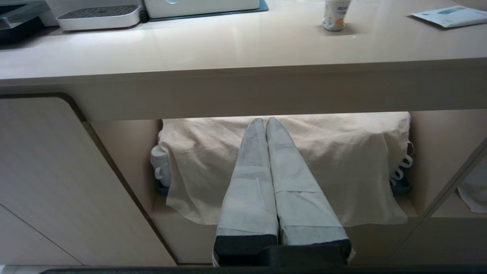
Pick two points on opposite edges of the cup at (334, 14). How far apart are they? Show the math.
Physical size: about 4.0 cm
Endpoints: (324, 13), (345, 16)
Size in pixels = sqrt((345 - 324)^2 + (16 - 13)^2) = 21 px
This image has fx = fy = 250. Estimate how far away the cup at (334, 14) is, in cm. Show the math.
Distance from the camera = focal length * physical size / size in pixels = 250 * 4.0 / 21 = 47.6 cm
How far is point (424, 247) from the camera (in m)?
0.856
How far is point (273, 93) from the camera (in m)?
0.433
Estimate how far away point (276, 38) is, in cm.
48.2
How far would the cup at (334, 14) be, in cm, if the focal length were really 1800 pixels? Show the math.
Distance from the camera = focal length * physical size / size in pixels = 1800 * 4.0 / 21 = 342.9 cm
